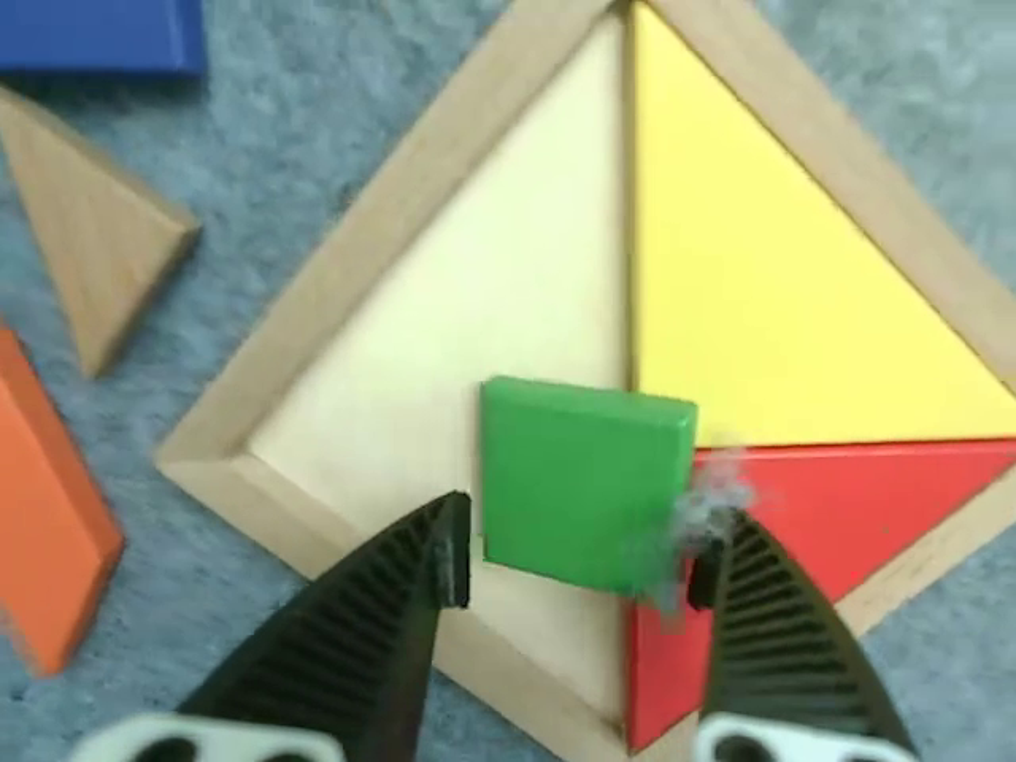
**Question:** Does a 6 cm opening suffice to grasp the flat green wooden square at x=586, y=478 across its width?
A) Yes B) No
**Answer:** A)

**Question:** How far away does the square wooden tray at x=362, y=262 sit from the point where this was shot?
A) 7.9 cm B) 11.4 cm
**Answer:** B)

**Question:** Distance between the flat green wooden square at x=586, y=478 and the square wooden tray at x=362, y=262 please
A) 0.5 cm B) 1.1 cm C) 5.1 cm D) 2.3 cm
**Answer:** C)

